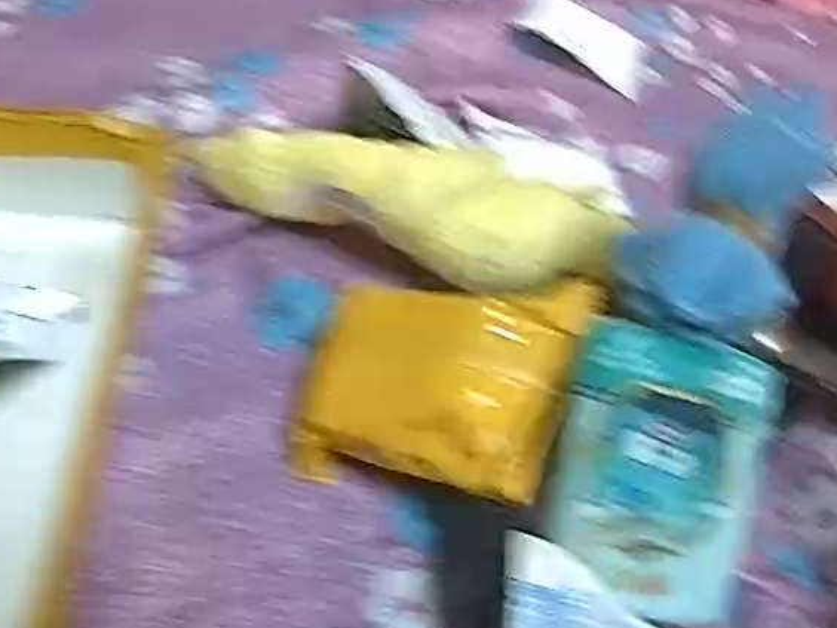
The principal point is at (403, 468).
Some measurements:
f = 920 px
Question: How is the yellow plush positioned relative to the camera? Give its x, y, z in millimeters, where the axes are x forward, y right, z up.
Answer: (289, 13, 79)

Question: How is the yellow packet positioned relative to the camera? Give its x, y, z in millimeters, where the axes are x forward, y right, z up.
Answer: (238, 11, 13)

